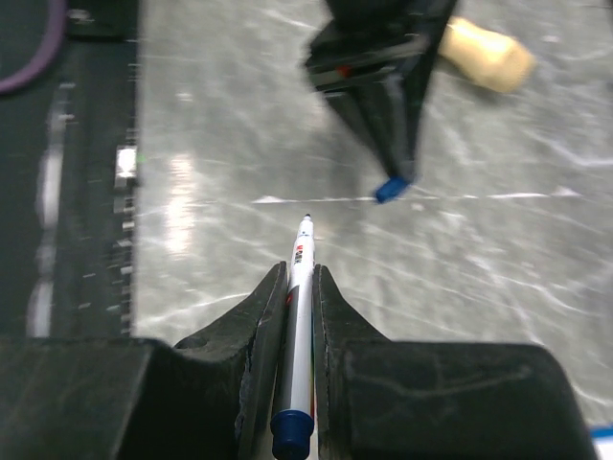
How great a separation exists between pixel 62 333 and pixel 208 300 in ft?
0.38

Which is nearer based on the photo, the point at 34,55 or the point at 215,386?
the point at 215,386

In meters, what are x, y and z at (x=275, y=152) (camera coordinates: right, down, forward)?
(-0.036, -0.070, 0.349)

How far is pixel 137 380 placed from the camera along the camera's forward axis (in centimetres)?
3.2

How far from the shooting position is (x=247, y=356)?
69 mm

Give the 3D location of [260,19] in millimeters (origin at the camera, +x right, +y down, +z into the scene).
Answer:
(-54, -208, 373)

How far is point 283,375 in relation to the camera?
0.321ft

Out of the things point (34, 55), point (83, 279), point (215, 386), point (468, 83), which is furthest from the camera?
point (468, 83)

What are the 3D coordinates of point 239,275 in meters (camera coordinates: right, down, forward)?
(-0.064, 0.041, 0.325)

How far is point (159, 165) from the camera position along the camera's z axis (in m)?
0.33

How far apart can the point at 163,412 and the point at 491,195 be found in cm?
38.9

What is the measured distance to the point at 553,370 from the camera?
0.109 feet

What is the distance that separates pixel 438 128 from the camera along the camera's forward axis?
14.79 inches

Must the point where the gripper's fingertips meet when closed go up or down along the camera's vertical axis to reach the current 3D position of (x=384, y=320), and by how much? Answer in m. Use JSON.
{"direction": "down", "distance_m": 0.064}

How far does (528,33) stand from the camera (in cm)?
41.2

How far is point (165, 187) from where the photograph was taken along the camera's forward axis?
0.33m

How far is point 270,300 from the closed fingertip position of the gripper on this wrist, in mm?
43

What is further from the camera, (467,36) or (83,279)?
(467,36)

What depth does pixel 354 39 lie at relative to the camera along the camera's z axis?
0.20m

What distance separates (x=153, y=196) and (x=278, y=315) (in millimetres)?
263

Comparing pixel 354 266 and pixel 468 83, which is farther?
pixel 468 83

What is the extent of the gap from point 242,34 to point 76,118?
6.80 inches

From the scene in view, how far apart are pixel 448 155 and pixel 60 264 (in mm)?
361

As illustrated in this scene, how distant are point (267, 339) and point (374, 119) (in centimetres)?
17.0

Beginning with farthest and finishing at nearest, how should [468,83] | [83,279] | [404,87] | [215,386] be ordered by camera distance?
[468,83]
[83,279]
[404,87]
[215,386]

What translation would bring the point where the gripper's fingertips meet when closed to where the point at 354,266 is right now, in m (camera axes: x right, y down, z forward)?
(0.042, 0.016, 0.190)

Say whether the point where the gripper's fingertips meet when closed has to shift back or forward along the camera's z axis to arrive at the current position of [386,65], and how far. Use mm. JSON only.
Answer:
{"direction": "forward", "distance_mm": 44}
